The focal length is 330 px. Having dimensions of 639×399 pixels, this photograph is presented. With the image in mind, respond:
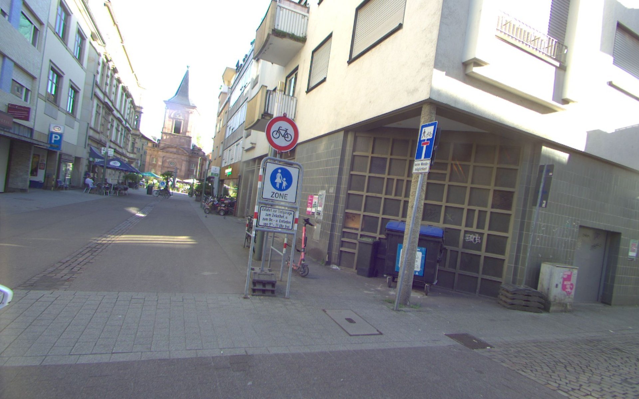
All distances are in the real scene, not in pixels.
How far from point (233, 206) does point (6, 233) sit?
19151 mm

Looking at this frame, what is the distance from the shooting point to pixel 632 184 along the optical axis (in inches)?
347

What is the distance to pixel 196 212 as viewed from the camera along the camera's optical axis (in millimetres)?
22628

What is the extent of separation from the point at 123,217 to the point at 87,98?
1794 centimetres

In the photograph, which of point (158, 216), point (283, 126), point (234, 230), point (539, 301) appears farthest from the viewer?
point (158, 216)

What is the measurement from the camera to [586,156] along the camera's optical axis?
26.0ft

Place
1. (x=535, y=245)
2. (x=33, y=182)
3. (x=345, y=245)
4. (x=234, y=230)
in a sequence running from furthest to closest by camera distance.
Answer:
(x=33, y=182) > (x=234, y=230) > (x=345, y=245) > (x=535, y=245)

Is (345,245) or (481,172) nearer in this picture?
(481,172)

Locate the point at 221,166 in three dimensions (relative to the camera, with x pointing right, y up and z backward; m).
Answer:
(-10.05, 4.11, -33.29)

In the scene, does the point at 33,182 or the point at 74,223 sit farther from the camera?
the point at 33,182

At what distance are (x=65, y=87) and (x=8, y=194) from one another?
9132mm

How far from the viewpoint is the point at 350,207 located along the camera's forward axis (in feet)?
29.2

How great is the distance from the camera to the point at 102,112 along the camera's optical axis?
3206cm

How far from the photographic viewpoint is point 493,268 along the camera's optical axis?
25.0 ft

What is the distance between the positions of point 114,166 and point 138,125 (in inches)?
1251

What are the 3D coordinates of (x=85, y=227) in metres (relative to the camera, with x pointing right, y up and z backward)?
(-7.08, -0.55, -9.87)

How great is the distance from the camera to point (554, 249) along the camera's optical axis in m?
7.68

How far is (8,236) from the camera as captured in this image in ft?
23.4

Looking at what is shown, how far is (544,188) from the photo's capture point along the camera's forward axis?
6853mm

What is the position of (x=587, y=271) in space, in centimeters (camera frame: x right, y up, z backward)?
(720, -163, -885)

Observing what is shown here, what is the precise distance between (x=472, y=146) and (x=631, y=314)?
580 cm

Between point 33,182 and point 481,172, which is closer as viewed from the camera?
point 481,172

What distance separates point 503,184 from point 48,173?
86.8 feet
